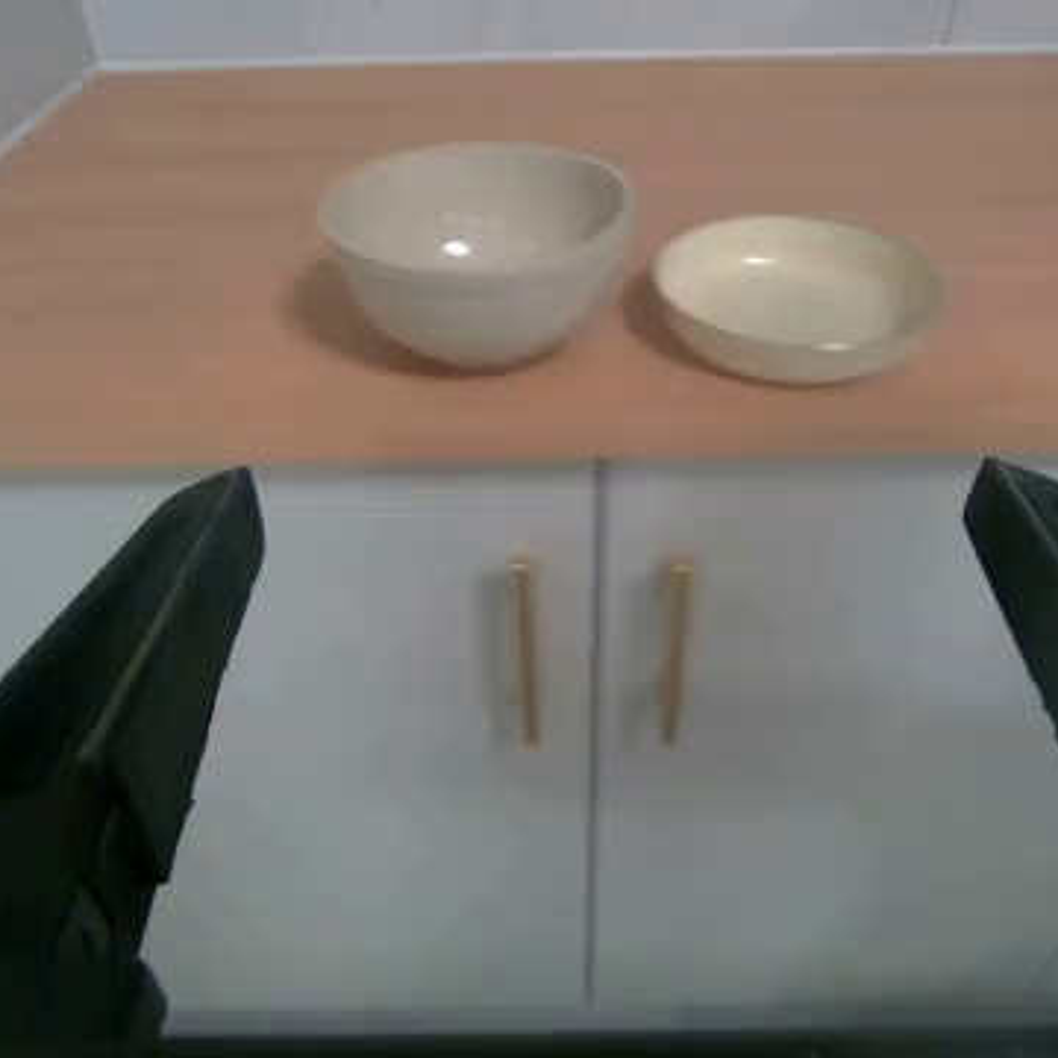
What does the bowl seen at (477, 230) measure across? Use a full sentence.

Measured across, the bowl seen at (477, 230) comes to 12.5 cm.

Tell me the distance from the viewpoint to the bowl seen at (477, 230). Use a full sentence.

The bowl seen at (477, 230) sits 51.0 cm from the camera.

